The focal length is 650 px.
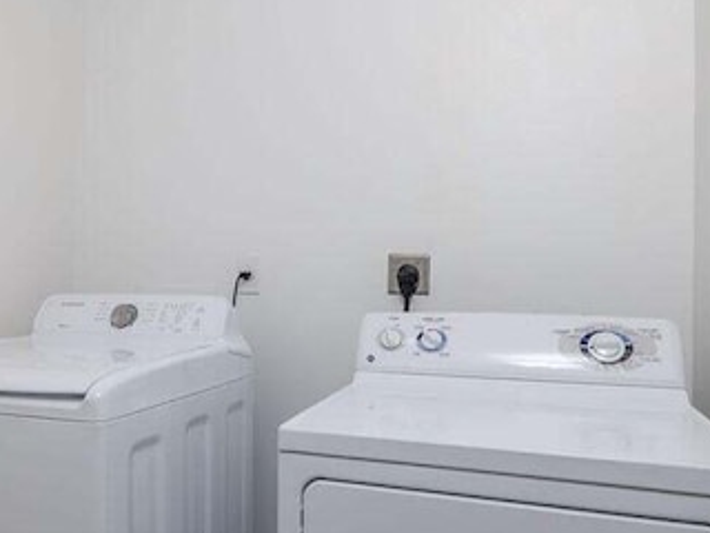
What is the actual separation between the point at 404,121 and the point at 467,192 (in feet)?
0.86

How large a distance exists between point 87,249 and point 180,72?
66cm

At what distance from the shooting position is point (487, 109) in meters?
1.82

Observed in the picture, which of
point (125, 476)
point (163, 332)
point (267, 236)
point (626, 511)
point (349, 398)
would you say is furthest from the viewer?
point (267, 236)

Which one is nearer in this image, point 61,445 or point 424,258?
point 61,445

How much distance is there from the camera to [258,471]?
1.90 m

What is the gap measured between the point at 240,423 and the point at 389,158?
83 cm

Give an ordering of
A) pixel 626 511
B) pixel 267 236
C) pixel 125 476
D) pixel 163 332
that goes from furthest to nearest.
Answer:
pixel 267 236, pixel 163 332, pixel 125 476, pixel 626 511

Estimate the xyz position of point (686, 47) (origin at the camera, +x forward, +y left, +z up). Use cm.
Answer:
(173, -78, 53)

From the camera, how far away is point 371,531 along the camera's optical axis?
1015mm

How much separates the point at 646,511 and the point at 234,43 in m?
1.63

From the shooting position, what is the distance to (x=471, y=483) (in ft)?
3.28

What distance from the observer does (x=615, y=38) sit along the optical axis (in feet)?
5.77

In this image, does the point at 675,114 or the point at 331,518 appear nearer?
the point at 331,518

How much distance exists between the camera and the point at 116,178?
2.06 meters

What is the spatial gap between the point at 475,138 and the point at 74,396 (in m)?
1.22

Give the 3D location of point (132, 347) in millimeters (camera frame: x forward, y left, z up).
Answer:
(1536, 549, -199)

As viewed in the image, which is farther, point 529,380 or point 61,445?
point 529,380

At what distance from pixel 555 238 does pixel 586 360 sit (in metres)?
0.43

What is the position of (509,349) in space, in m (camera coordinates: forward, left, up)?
(1.48, -0.32, -0.18)

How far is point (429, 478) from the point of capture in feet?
3.32

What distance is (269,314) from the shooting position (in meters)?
1.91

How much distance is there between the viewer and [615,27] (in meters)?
1.76
